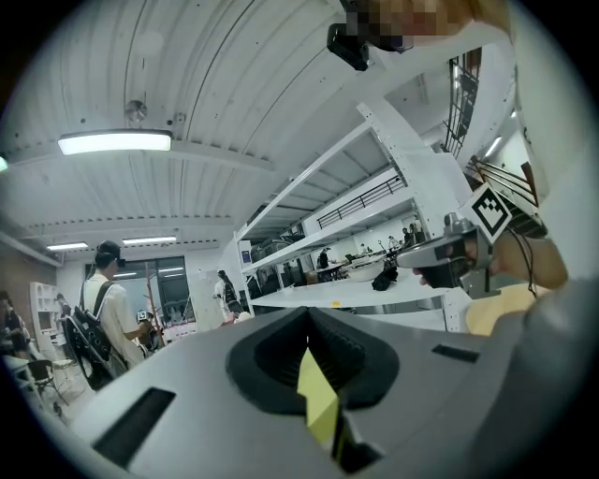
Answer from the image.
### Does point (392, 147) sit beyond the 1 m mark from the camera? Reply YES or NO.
NO

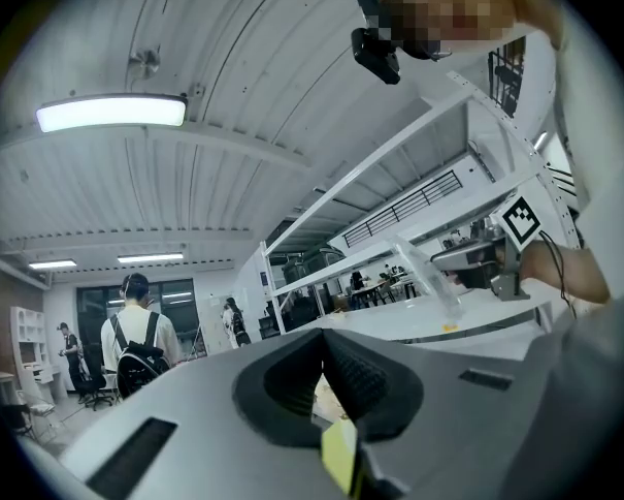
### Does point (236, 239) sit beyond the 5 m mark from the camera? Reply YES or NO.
NO

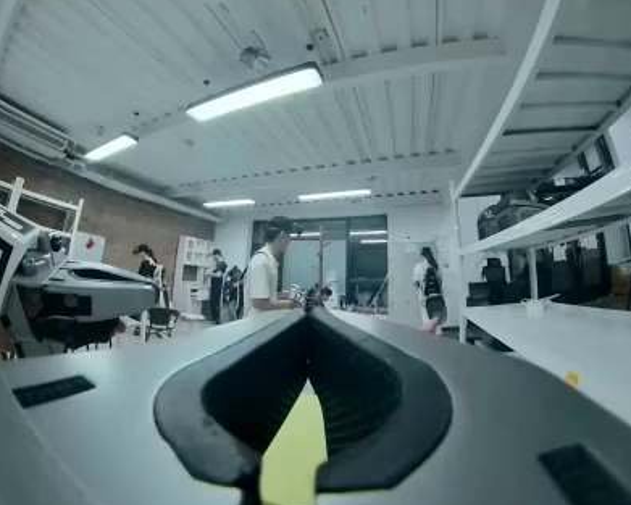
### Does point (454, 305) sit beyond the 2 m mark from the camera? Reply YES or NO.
YES

